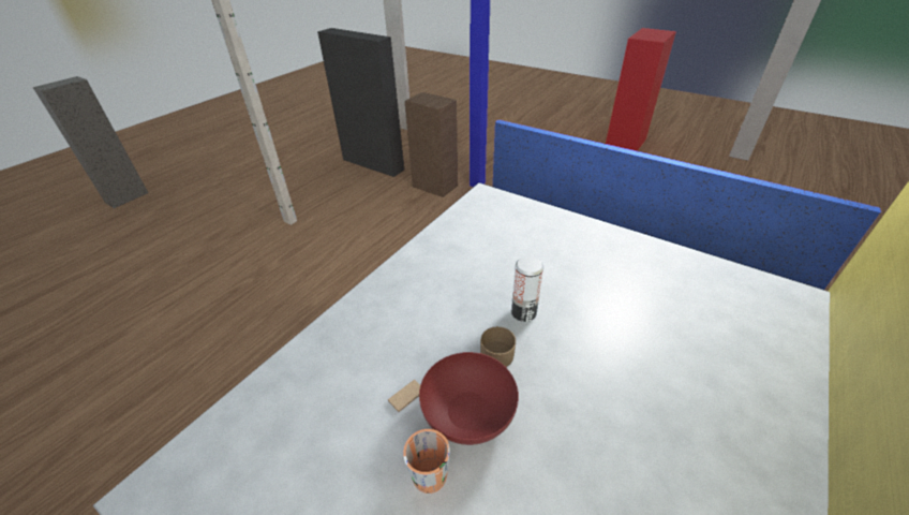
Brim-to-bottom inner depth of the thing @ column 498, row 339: 41 mm
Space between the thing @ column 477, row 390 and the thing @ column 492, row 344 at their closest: 17 mm
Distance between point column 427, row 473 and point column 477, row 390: 199 mm
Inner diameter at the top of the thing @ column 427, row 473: 58 mm
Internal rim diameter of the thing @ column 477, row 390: 155 mm
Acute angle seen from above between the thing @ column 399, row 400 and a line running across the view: 43°
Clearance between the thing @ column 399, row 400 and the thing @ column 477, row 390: 23 mm
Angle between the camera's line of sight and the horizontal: 40°
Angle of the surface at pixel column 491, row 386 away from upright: 55°
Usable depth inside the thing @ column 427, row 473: 72 mm
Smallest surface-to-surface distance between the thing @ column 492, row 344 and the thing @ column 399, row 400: 120 mm
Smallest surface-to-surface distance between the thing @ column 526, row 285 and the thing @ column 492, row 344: 63 mm
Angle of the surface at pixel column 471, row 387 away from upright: 65°
